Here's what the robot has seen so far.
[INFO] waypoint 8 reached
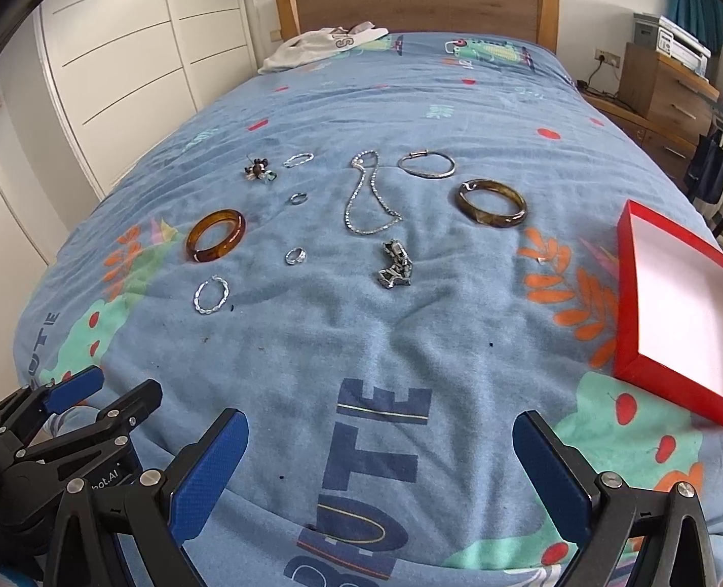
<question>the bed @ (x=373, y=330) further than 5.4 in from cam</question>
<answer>yes</answer>
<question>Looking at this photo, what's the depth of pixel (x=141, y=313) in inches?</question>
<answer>11.0 in</answer>
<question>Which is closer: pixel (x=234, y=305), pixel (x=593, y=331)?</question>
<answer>pixel (x=593, y=331)</answer>
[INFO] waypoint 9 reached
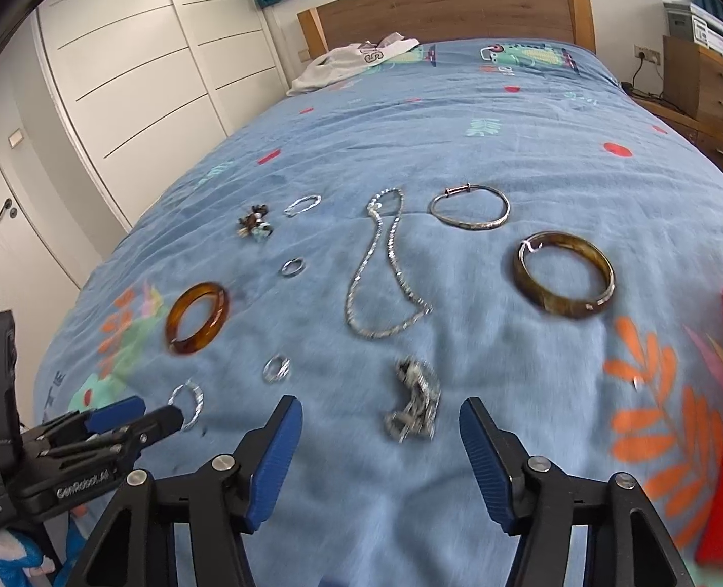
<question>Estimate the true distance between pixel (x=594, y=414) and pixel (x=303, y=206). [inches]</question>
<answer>12.5 in</answer>
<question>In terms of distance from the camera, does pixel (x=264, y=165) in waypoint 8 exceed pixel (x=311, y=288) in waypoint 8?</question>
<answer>yes</answer>
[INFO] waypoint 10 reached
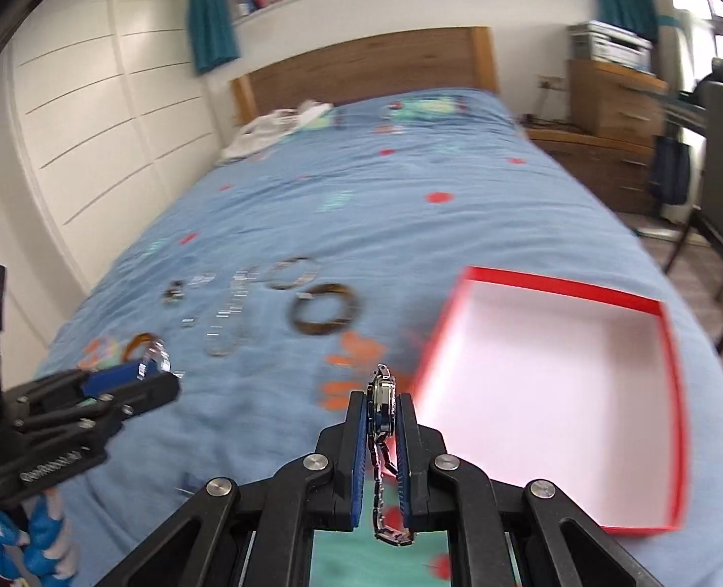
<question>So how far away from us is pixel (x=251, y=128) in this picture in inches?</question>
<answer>57.7 in</answer>
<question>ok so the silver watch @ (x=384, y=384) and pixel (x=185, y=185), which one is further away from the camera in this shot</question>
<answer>pixel (x=185, y=185)</answer>
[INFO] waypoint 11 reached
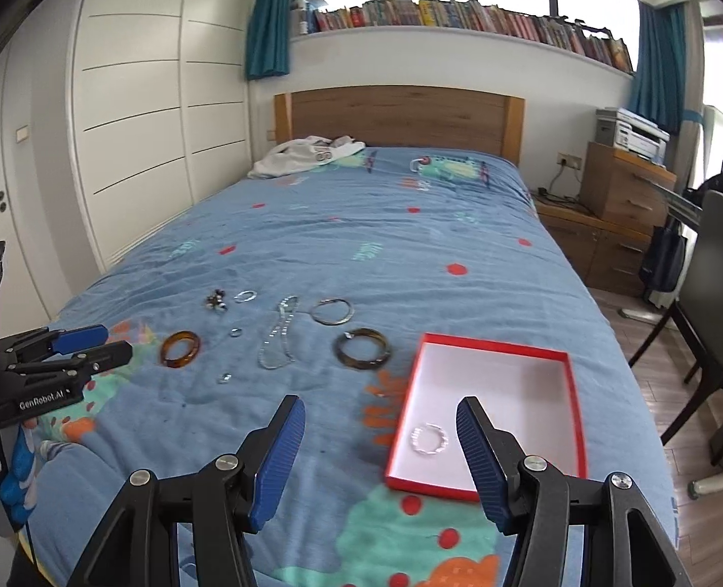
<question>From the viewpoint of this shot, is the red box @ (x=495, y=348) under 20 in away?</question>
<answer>yes</answer>
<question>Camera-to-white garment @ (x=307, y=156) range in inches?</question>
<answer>59.7 in</answer>
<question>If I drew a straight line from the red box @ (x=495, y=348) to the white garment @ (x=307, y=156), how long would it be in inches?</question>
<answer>57.5 in</answer>
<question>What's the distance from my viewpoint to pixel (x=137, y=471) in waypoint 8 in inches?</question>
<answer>3.8 in</answer>
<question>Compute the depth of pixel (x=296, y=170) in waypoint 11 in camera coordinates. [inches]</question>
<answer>58.7 in</answer>
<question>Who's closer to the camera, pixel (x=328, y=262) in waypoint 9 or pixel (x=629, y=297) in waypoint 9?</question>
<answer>pixel (x=629, y=297) in waypoint 9</answer>
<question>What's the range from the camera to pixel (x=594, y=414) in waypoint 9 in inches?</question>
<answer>4.5 in</answer>
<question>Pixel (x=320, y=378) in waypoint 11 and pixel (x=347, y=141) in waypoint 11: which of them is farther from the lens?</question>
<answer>pixel (x=347, y=141) in waypoint 11</answer>
